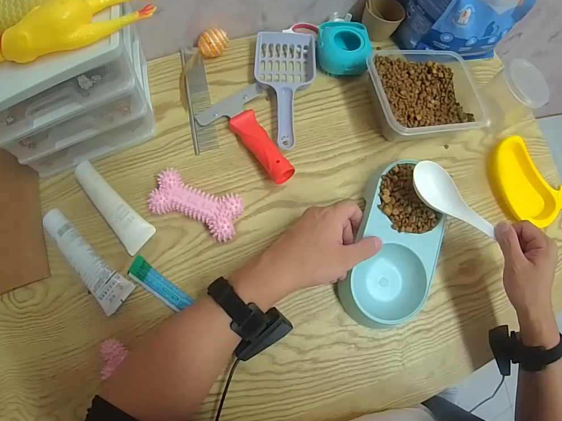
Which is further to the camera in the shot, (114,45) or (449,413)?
(449,413)

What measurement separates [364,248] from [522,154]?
34.3cm

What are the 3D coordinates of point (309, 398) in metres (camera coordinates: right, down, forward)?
(0.027, 0.233, 0.390)

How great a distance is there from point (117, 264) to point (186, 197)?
0.126m

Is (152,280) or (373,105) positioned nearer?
(152,280)

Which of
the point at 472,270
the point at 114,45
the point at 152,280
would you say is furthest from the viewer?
the point at 472,270

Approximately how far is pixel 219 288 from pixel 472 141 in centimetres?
43.6

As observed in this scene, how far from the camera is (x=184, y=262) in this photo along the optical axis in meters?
0.417

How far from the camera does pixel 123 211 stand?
406 millimetres

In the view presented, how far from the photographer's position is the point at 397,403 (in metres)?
0.394

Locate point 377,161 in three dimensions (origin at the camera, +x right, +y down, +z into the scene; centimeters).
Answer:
(13.1, -6.8, 46.6)

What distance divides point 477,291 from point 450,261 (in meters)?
0.065

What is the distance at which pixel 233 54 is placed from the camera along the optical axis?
500mm

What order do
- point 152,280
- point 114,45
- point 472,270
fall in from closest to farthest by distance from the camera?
point 114,45
point 152,280
point 472,270

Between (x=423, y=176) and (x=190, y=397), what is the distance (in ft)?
1.164

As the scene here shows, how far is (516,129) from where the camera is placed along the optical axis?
1.647 ft

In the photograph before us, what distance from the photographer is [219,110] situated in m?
0.465

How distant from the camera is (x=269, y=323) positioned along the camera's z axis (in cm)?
37.1

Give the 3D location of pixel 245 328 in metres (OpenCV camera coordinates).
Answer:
(-0.038, 0.117, 0.338)

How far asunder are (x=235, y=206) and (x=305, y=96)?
0.641ft

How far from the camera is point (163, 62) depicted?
48.6cm

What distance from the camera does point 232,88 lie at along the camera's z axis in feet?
1.569
